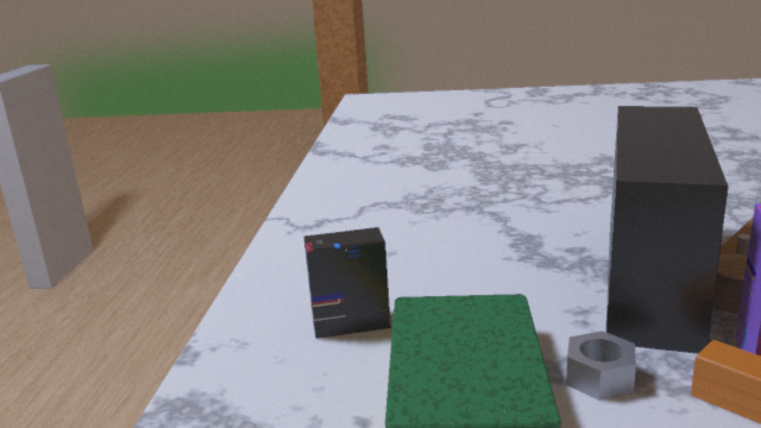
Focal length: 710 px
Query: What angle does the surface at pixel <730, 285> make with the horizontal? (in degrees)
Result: 89
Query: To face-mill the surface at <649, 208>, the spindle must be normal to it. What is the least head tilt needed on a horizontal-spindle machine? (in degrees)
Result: 0
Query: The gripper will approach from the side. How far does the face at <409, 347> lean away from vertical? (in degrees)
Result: 90
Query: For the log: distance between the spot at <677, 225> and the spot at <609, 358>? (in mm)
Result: 76
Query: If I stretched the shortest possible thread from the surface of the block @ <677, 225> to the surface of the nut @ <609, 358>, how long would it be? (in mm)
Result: 15
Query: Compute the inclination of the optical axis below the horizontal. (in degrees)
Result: 22
